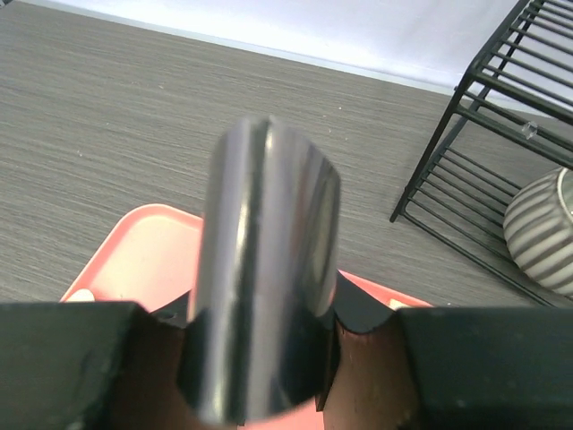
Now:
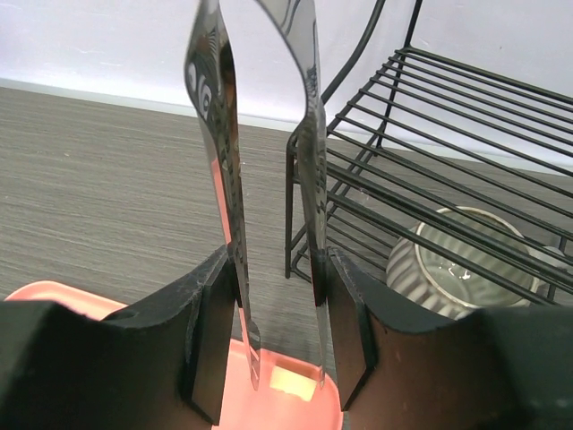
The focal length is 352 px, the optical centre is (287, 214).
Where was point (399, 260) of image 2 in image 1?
[533, 206]
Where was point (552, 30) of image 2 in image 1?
out of view
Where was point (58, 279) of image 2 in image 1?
[167, 203]
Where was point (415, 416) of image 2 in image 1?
on the gripper
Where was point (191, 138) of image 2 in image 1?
[284, 79]
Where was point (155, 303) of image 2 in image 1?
on the gripper
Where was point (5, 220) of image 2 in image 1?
[109, 146]
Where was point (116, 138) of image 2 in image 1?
[209, 74]
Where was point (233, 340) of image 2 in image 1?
[344, 275]
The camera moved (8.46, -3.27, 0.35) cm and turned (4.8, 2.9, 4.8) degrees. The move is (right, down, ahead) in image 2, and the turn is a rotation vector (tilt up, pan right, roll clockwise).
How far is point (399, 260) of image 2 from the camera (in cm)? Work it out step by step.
Match in image 1: (533, 206)
Lens distortion: small
Without the rotation = (533, 206) rotated by (-4.8, -2.9, -4.8) degrees = (507, 216)
Shift in x = 507 - 399 = 108 px
Pixels from centre = 507 - 287 = 220 px
Depth = (focal length × move right - pixels from centre × move ahead) / shift = (352 × 8.46 - 220 × 0.35) / 108 = (2977.92 - 77) / 108 = 2900.92 / 108 = 26.9 cm
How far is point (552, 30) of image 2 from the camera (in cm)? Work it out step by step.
Match in image 1: out of view, so can't triangulate
Estimated depth ≈ 33.7 cm
